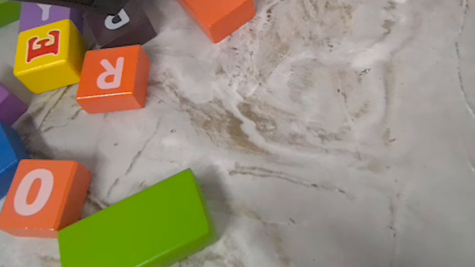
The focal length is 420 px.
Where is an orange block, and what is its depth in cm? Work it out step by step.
Pixel: (45, 201)
Edges: (10, 188), (82, 209)
Span in pixels = sqrt((82 - 10)**2 + (209 - 188)**2) = 75 px
Actual span ~ 3.2 cm
Distance = focal length * actual span / span in pixels = 420 * 3.2 / 75 = 17.9 cm
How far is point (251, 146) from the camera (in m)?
0.20
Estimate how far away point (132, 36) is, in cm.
23.4
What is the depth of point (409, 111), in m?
0.20
